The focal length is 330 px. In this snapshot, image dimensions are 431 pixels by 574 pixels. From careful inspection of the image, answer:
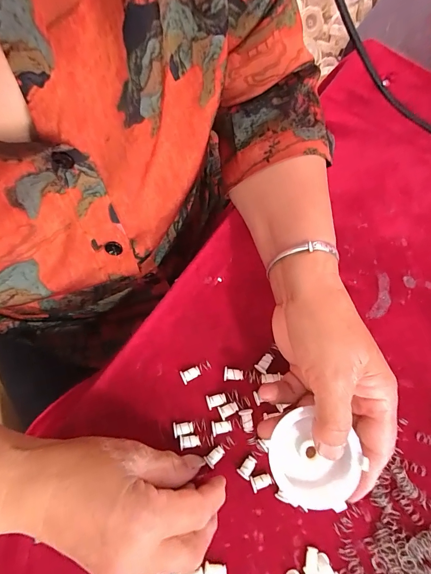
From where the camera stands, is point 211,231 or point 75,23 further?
point 211,231

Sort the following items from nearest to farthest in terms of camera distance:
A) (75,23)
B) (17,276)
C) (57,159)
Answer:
(75,23), (57,159), (17,276)

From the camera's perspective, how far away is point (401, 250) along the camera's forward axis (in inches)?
12.21

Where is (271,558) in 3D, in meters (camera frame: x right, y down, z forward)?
(0.043, 0.209, 0.253)

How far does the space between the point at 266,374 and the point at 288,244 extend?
11.2 centimetres

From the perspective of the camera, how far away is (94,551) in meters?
0.18

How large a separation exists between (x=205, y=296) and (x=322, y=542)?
0.701 feet

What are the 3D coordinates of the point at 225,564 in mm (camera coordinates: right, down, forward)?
(7, 210, 248)

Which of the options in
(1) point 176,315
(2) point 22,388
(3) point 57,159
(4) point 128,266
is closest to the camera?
(3) point 57,159

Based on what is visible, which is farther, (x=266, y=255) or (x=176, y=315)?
(x=176, y=315)

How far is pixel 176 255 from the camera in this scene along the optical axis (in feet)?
1.30

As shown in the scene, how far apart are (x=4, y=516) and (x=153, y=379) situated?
12.5 cm

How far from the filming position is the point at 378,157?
0.33m

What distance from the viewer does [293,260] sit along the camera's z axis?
8.85 inches

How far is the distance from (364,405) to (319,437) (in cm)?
3.5

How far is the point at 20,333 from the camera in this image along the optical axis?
1.222ft

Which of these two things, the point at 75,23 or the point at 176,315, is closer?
the point at 75,23

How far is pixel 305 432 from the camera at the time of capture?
0.22m

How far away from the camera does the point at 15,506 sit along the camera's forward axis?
0.19m

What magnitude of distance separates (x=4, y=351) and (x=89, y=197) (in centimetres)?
31.1

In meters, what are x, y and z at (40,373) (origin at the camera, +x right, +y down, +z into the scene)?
(-0.225, 0.112, 0.423)

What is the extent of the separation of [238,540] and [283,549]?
35 mm

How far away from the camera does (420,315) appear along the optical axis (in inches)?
11.77
